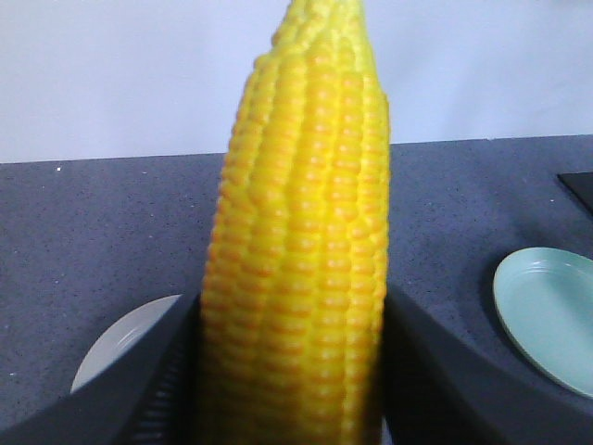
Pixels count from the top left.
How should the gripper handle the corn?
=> Hold it firmly around its sides, but gently enough not to crush the kernels.
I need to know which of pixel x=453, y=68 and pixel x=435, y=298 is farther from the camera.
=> Pixel x=453, y=68
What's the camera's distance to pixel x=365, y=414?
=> 2.6 inches
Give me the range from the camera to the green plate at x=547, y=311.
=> 21.3 inches
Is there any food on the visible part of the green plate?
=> No, the visible part of the green plate is empty.
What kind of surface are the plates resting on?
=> A dark, flat tabletop
